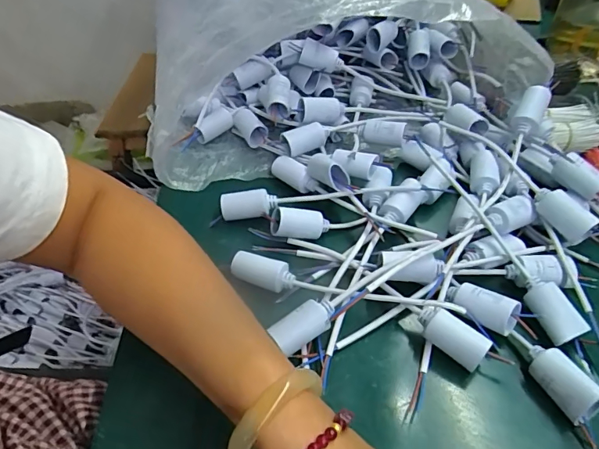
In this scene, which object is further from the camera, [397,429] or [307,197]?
[307,197]

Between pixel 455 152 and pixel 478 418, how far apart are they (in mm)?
276

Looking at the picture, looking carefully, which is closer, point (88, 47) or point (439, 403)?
point (439, 403)

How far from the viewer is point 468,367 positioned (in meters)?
0.326

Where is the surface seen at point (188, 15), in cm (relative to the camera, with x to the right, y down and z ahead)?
(-12.5, -23.4, 50.3)

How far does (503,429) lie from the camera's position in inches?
11.70

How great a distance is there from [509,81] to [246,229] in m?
0.346

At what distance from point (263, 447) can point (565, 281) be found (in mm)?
284

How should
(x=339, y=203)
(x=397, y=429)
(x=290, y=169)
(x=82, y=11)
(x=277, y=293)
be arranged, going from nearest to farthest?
(x=397, y=429)
(x=277, y=293)
(x=339, y=203)
(x=290, y=169)
(x=82, y=11)

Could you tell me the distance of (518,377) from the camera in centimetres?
33.2

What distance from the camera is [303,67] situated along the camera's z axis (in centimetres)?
54.8

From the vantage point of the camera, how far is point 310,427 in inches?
8.38

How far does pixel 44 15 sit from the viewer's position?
147.4 centimetres

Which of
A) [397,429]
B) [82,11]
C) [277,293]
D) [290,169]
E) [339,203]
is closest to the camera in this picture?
[397,429]

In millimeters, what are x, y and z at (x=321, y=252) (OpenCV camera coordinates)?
(20, 25, 401)

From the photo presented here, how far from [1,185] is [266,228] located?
21.9 cm

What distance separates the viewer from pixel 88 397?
423 millimetres

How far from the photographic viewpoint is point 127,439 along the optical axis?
0.997 feet

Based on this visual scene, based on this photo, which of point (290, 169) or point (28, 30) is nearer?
point (290, 169)

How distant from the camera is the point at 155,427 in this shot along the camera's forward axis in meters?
0.310

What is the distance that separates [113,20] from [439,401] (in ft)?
4.981

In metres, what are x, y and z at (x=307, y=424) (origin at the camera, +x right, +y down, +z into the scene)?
(0.004, 0.095, 0.214)

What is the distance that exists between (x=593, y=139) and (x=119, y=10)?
4.578 ft
